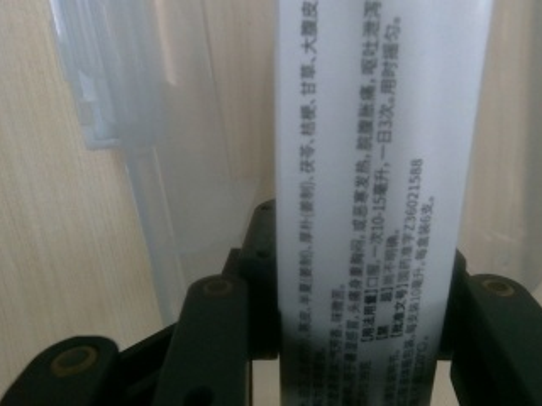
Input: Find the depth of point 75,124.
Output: around 19.6 cm
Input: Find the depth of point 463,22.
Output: around 5.0 cm
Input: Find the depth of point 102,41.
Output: around 18.5 cm
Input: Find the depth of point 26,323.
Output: around 22.9 cm
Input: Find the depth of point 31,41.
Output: around 18.6 cm
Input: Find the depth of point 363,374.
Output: around 7.0 cm
